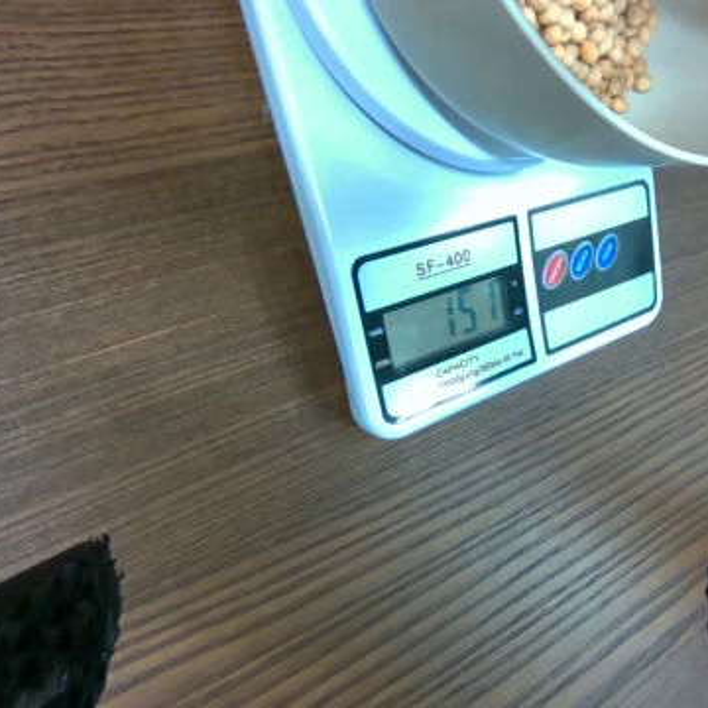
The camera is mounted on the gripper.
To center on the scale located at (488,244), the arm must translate right.
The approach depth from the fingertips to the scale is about 142 millimeters.
